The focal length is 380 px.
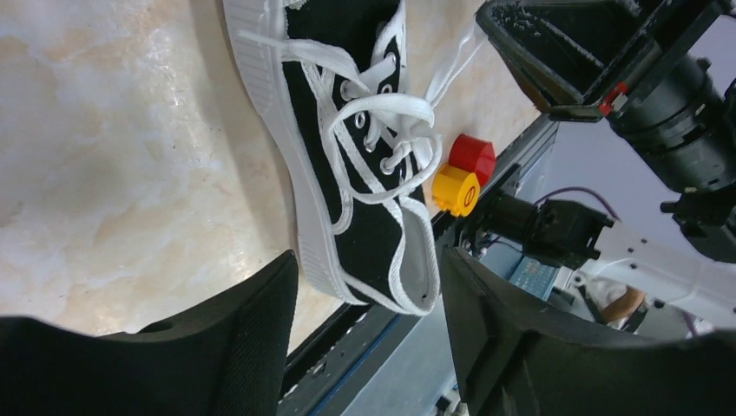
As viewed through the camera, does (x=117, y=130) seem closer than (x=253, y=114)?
Yes

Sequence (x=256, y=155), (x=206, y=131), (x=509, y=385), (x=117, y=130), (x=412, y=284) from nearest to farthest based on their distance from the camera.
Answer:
(x=509, y=385), (x=117, y=130), (x=206, y=131), (x=256, y=155), (x=412, y=284)

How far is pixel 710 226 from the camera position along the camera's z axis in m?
0.265

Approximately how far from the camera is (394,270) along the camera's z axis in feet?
0.692

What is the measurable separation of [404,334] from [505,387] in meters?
0.420

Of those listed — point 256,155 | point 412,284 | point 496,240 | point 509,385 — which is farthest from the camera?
point 496,240

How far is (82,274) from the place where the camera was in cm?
15.5

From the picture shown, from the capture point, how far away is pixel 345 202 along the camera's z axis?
18.5cm

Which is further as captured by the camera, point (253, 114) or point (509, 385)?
point (253, 114)

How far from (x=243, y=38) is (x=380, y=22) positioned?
6.5cm

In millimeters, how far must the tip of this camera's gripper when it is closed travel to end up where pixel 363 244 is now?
56

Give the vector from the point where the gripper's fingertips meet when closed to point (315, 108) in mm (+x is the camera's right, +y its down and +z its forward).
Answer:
(-26, -63, 14)

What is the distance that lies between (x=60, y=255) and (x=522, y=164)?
0.634m

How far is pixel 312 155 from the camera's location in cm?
17.9

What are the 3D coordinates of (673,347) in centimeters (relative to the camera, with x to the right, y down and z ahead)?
(3.2, 1.5, 3.9)

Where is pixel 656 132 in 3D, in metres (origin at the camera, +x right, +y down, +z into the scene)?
(0.184, -0.050, 0.242)

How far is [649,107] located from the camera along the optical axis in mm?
232

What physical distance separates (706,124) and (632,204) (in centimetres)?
57.3

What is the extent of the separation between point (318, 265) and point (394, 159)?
91 mm

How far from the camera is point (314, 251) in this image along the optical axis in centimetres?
23.6

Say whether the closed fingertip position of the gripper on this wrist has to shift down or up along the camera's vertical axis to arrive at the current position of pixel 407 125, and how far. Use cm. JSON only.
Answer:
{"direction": "up", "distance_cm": 6.0}

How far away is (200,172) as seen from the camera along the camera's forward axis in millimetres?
180

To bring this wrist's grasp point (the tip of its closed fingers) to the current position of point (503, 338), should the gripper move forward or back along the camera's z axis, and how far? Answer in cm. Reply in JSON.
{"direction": "back", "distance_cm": 6.8}

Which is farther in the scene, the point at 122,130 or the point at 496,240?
the point at 496,240

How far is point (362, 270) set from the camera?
0.218 meters

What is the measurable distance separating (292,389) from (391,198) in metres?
0.228

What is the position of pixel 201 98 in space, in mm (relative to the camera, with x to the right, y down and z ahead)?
(-77, -49, 166)
